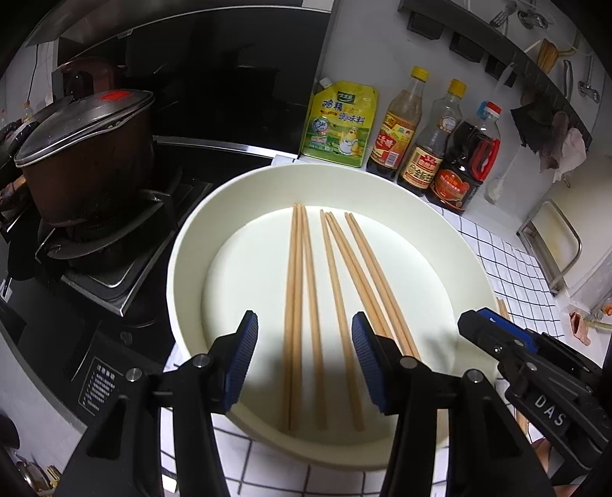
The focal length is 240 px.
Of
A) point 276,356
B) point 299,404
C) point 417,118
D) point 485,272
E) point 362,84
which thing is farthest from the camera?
point 362,84

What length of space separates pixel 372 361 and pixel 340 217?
0.725 feet

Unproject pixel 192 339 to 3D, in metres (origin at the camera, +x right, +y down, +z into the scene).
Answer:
(-0.070, 0.055, 0.125)

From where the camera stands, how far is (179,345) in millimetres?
101

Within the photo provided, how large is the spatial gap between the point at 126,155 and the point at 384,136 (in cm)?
40.2

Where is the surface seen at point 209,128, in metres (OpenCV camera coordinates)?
(-0.195, -0.244, 0.406)

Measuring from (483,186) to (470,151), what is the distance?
6.84 inches

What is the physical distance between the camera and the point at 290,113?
371mm

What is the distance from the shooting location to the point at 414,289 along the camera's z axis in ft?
0.77

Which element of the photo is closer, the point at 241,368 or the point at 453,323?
the point at 241,368

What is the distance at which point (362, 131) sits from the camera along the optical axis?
42.0cm

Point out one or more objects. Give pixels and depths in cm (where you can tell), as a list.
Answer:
- wide cream dish (190, 245): 16.3 cm
- metal rack (552, 245)
- yellow seasoning pouch (340, 126): 41.7 cm
- lidded brown pot (82, 153)

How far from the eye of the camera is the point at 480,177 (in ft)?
1.14

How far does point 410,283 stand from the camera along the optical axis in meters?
0.24

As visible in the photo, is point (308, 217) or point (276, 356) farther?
point (308, 217)

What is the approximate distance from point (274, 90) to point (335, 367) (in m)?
0.41

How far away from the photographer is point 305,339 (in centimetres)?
17.7

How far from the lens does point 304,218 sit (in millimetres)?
267
